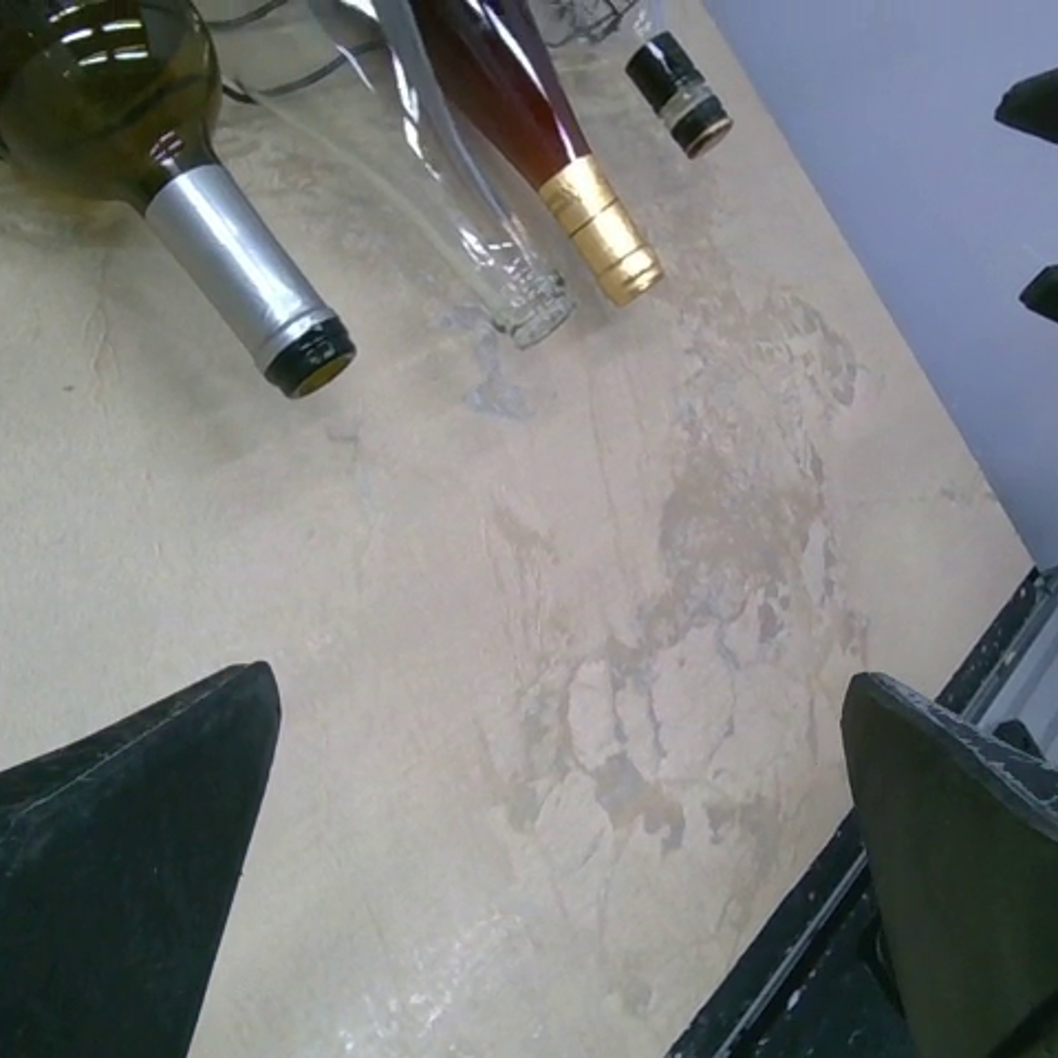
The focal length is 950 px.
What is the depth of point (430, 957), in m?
0.30
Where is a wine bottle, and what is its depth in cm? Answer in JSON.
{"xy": [499, 78], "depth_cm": 40.6}
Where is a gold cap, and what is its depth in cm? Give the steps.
Position in the image: (583, 203)
Endpoints: (563, 170), (640, 291)
Apparent size = sqrt((640 - 563)^2 + (291 - 170)^2) = 143 px
True size ≈ 6.2 cm
Depth = focal length * true size / apparent size = 950 * 6.2 / 143 = 41.2 cm
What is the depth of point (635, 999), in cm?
34.6
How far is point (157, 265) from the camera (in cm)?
33.1
